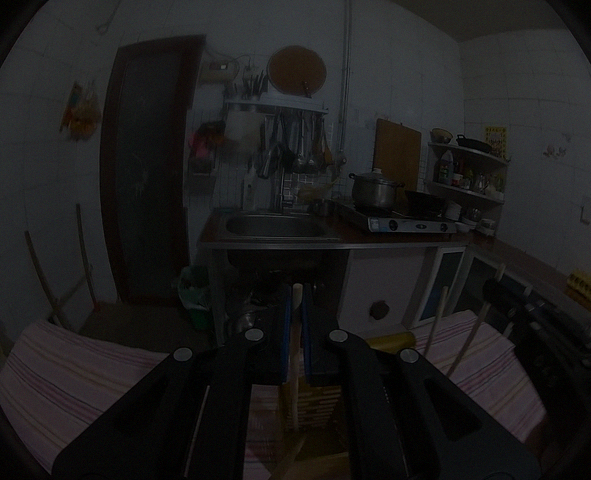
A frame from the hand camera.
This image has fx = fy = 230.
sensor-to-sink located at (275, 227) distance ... 103.1 cm
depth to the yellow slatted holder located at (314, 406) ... 17.7 cm
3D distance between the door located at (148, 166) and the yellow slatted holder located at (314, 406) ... 145.9 cm
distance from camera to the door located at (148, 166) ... 114.3 cm
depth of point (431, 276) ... 114.6 cm
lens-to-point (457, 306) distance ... 122.9 cm
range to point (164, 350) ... 104.8 cm
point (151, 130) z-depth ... 107.5 cm
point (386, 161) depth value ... 144.7 cm
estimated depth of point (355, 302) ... 110.2 cm
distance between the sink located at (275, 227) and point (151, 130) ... 98.3 cm
